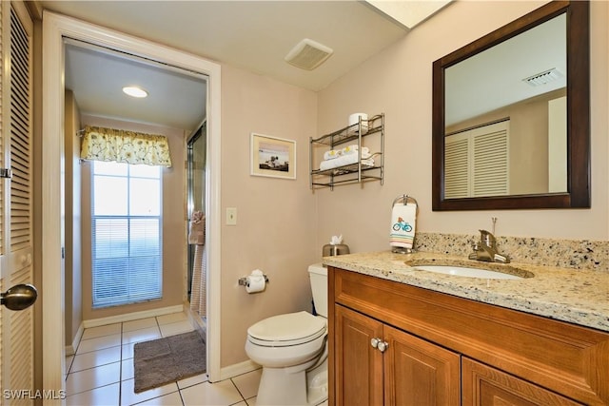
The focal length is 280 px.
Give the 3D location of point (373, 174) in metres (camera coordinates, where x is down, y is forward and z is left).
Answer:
(-0.18, 1.78, -0.44)

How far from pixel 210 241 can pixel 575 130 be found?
189 centimetres

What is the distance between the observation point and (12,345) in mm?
1065

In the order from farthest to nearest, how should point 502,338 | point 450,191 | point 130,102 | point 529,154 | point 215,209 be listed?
point 130,102, point 215,209, point 450,191, point 529,154, point 502,338

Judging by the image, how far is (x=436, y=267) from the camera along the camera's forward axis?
123cm

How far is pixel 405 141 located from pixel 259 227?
3.80ft

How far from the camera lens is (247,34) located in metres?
1.62

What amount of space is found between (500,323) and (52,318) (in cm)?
193

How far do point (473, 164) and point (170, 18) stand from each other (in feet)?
5.61

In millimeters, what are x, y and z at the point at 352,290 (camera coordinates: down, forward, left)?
(363, 1148, -199)

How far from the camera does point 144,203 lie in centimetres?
304

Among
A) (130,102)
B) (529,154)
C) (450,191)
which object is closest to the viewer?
(529,154)

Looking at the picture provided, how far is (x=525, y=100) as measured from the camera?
1118 millimetres

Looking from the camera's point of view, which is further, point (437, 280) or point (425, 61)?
point (425, 61)

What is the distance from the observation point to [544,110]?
1060mm

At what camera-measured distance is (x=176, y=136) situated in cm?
319

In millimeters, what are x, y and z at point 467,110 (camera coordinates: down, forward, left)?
(-438, 1315, -775)

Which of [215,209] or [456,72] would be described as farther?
[215,209]

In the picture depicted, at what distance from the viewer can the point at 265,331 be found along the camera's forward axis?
5.09 feet

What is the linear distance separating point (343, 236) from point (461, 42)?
131 centimetres

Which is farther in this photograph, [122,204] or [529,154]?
[122,204]

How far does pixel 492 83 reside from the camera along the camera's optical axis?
1.24 meters

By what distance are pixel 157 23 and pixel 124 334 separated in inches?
102
